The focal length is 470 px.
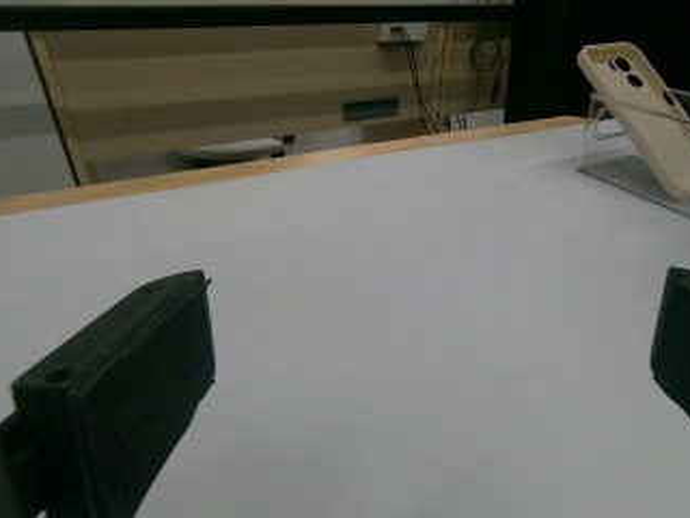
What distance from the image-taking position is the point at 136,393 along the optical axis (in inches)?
2.74

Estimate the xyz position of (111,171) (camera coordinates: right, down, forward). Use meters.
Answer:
(-0.781, -0.294, 1.635)

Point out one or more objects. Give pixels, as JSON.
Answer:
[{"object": "case", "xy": [658, 121]}]

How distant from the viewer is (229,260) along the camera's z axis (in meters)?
0.312

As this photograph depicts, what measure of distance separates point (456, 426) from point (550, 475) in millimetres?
40

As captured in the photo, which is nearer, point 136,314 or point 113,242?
point 136,314

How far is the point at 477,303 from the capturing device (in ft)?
0.870

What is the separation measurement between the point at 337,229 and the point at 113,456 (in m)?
0.285

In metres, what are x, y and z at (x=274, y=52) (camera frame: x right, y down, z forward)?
(-0.201, -0.602, 1.384)

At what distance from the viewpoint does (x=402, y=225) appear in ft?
1.148

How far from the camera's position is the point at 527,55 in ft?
4.611

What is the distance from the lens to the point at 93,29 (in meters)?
0.927

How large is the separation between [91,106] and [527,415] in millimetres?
1389

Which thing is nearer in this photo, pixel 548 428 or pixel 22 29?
pixel 548 428

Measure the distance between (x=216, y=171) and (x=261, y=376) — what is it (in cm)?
33.1

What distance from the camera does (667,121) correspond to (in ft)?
1.349

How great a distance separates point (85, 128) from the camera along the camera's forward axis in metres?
1.296

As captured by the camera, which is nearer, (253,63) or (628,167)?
(628,167)
